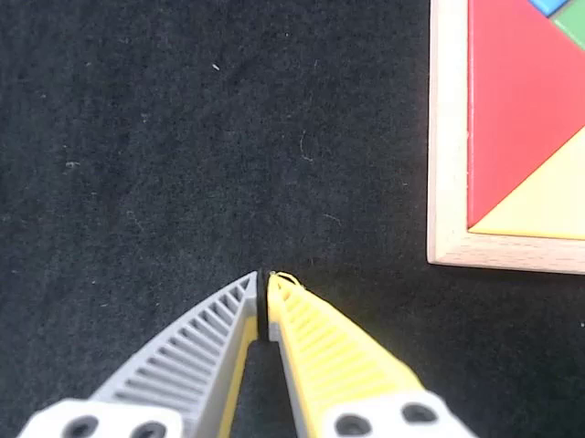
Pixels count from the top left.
| camera-to-pixel <362, 90> distance | 5.6 inches. |
| viewer distance to pixel <523, 175> | 5.2 inches. |
| pixel <166, 234> depth estimate | 5.5 inches. |
| pixel <494, 29> depth estimate | 5.3 inches. |
| depth to pixel <417, 292> | 5.3 inches. |
| viewer distance to pixel <54, 389> | 5.4 inches. |
